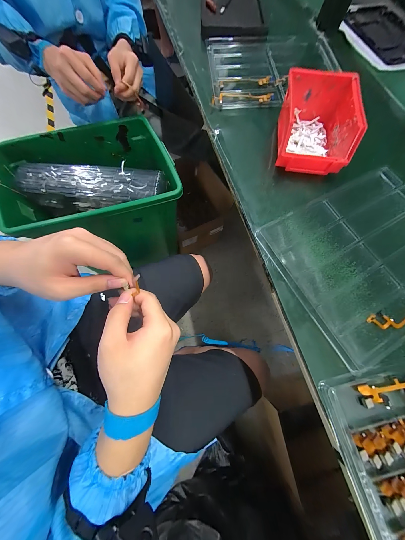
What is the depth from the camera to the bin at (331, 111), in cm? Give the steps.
Edges: (320, 70), (320, 175)
Real span across the view ≈ 17.2 cm
Span in the image = 175 - 70 = 105 px
Focal length ≈ 190 px
Distance from the camera = focal length · real span / span in the image = 190 · 17.2 / 105 = 31.1 cm
